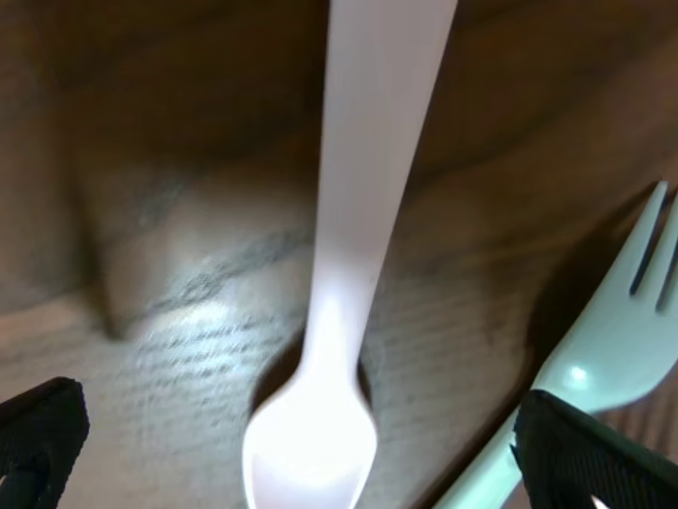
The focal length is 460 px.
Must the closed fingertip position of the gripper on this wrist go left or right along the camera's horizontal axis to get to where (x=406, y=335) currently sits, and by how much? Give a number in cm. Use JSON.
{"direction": "right", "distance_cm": 2.5}

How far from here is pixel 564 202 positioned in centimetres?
10.1

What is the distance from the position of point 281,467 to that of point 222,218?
0.069 metres

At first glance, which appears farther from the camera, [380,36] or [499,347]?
[499,347]

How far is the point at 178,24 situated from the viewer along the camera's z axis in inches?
3.18

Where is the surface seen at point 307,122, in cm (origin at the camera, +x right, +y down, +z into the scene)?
(-0.6, -2.6, 9.0)

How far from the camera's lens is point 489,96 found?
91 mm

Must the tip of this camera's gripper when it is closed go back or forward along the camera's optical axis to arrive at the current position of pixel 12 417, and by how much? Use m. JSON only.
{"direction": "back", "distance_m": 0.022}

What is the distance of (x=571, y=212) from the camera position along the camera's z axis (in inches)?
4.00

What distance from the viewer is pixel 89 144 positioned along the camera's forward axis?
0.087 metres

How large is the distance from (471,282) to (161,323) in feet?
0.236

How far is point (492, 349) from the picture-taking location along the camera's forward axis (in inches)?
4.49

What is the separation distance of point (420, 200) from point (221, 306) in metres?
0.050

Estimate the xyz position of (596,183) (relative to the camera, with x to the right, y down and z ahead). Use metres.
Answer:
(0.053, -0.015, 0.099)

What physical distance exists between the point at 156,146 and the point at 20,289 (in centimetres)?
4.8

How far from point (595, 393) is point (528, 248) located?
3.5 centimetres

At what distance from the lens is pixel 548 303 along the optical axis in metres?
0.110

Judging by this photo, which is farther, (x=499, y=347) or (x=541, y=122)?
(x=499, y=347)

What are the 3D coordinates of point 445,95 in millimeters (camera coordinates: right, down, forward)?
(20, -31, 90)

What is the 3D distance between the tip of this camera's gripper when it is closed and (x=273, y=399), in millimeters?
19

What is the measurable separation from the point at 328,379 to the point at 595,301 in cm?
6.0

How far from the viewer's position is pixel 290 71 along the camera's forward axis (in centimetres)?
8.6

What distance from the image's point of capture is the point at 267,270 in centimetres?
10.1

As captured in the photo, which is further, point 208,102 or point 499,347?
point 499,347

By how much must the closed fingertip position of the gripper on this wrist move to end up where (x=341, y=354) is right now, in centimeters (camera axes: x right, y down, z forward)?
(0.9, -1.1, 1.3)
